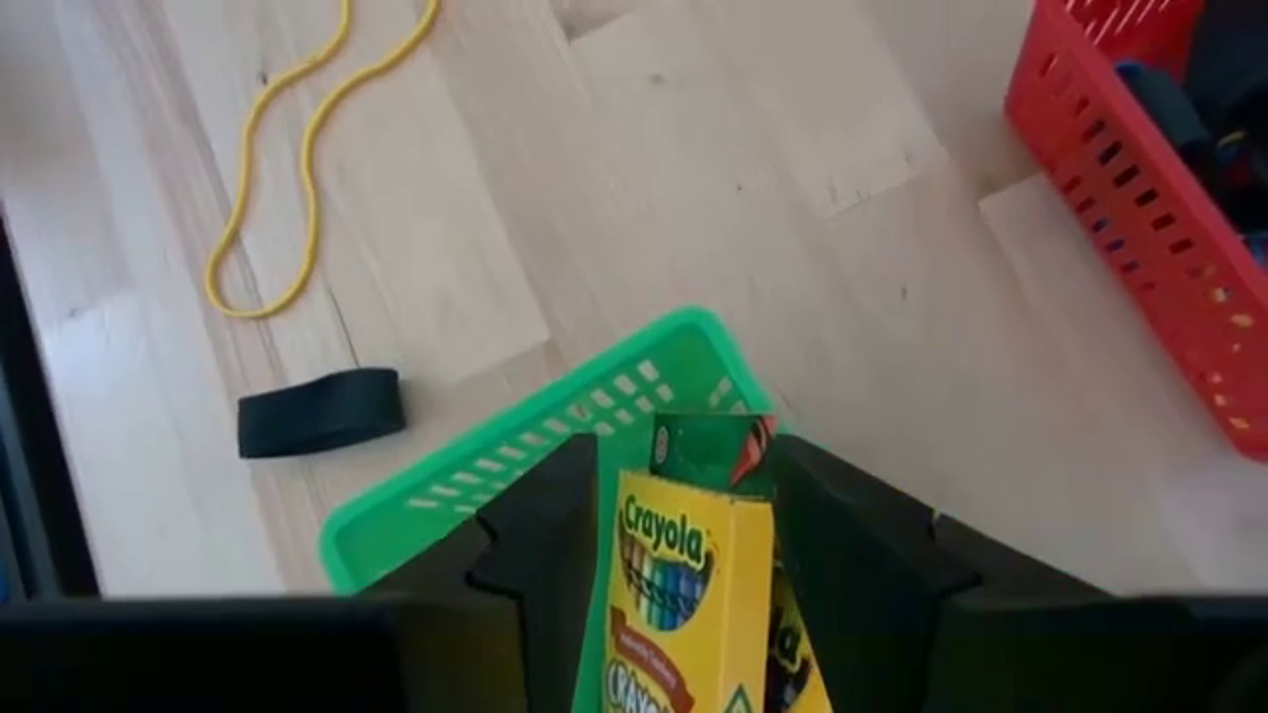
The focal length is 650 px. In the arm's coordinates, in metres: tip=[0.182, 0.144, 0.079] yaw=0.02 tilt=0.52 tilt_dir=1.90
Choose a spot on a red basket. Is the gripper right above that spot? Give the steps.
Red basket: pixel (1163, 238)
Spot straight below the gripper: (709, 457)
Gap right in the image ≈ 0.111 m
Gap up in the image ≈ 0.054 m
Image right, in the arm's axes = (cos(yaw), sin(yaw)) = (cos(0.02), sin(0.02)) = (1.000, 0.020)
Image up, in the arm's axes = (-sin(yaw), cos(yaw)) = (-0.020, 1.000)
Move = gap right · image right + gap up · image up = 0.111 · (1.000, 0.020) + 0.054 · (-0.020, 1.000) = (0.110, 0.056) m
Goal = tip + move = (0.182, 0.144) + (0.110, 0.056) = (0.292, 0.200) m
Length of the move = √(0.110² + 0.056²) = 0.123 m
Lined up (within 0.02 m)? 0.123 ≥ 0.02, so no
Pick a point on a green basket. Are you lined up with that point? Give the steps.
Green basket: pixel (676, 369)
Spot straight below the gripper: (709, 457)
Gap right in the image ≈ -0.009 m
Gap up in the image ≈ 0.022 m
Image right, in the arm's axes = (cos(yaw), sin(yaw)) = (cos(0.02), sin(0.02)) = (1.000, 0.020)
Image up, in the arm's axes = (-sin(yaw), cos(yaw)) = (-0.020, 1.000)
Move = gap right · image right + gap up · image up = -0.009 · (1.000, 0.020) + 0.022 · (-0.020, 1.000) = (-0.009, 0.022) m
Goal = tip + move = (0.182, 0.144) + (-0.009, 0.022) = (0.173, 0.166) m
Length of the move = √((-0.009)² + 0.022²) = 0.024 m
Lined up (within 0.02 m)? 0.024 ≥ 0.02, so no
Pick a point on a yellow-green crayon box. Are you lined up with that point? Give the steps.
Yellow-green crayon box: pixel (688, 587)
Spot straight below the gripper: (709, 457)
Gap right in the image ≈ -0.005 m
Gap up in the image ≈ -0.029 m
Image right, in the arm's axes = (cos(yaw), sin(yaw)) = (cos(0.02), sin(0.02)) = (1.000, 0.020)
Image up, in the arm's axes = (-sin(yaw), cos(yaw)) = (-0.020, 1.000)
Move = gap right · image right + gap up · image up = -0.005 · (1.000, 0.020) + (-0.029) · (-0.020, 1.000) = (-0.004, -0.029) m
Goal = tip + move = (0.182, 0.144) + (-0.004, -0.029) = (0.178, 0.115) m
Length of the move = √((-0.004)² + (-0.029)²) = 0.029 m
Lined up (within 0.02 m)? 0.029 ≥ 0.02, so no
